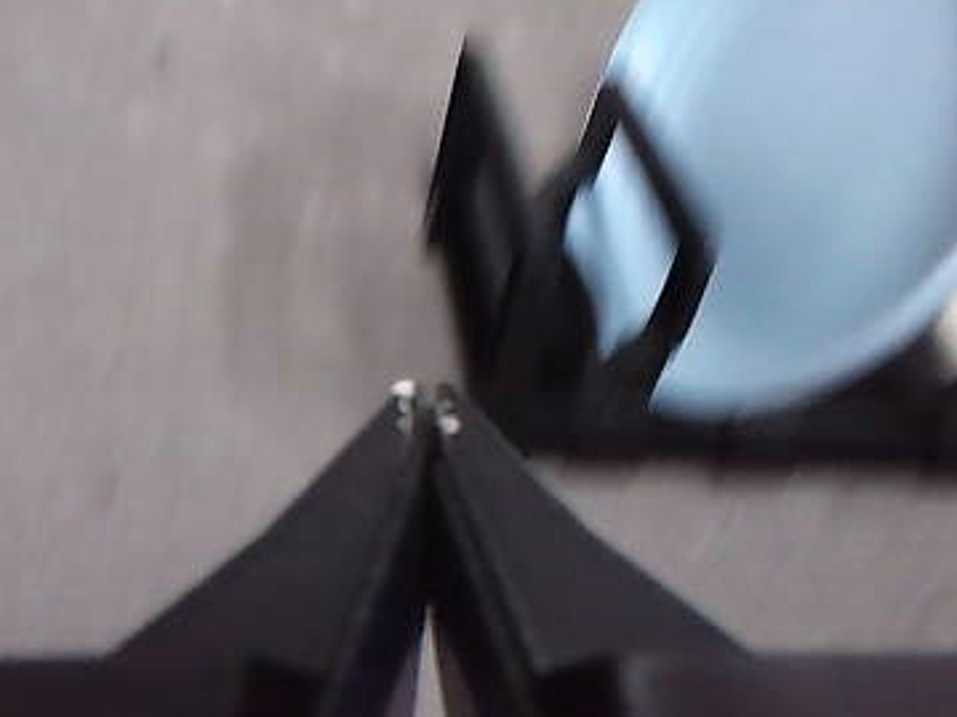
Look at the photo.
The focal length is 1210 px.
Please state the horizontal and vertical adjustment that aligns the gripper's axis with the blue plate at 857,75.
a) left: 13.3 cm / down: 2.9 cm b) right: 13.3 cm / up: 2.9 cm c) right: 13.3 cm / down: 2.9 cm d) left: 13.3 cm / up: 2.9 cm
c) right: 13.3 cm / down: 2.9 cm
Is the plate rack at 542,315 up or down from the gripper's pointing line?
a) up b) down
b) down
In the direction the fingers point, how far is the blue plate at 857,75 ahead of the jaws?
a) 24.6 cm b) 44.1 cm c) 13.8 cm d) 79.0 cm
a) 24.6 cm
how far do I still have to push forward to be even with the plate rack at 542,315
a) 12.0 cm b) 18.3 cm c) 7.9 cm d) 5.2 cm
b) 18.3 cm
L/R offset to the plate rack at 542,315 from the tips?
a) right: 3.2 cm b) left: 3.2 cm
a) right: 3.2 cm
